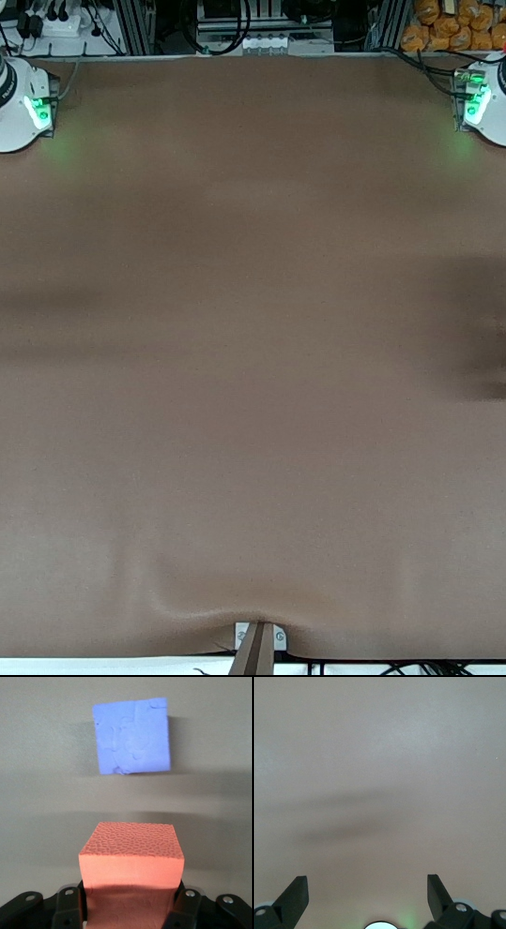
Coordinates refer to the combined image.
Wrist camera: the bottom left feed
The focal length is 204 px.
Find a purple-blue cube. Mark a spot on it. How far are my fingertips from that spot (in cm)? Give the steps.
Where the fingertips would meet: pixel (134, 882), depth ≈ 16.4 cm
Purple-blue cube: pixel (132, 735), depth ≈ 16.9 cm
Ahead = object depth − fingertip depth = 16.9 − 16.4 = 0.5 cm
Right of the fingertips ≈ -0.2 cm
Down from the fingertips ≈ -12.0 cm
Distance = √(ahead² + right² + down²) = √(0.5² + (-0.2)² + (-12.0)²) = 12.0 cm
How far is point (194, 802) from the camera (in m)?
0.236
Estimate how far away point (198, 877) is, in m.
0.255
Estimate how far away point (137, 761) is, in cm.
17.2
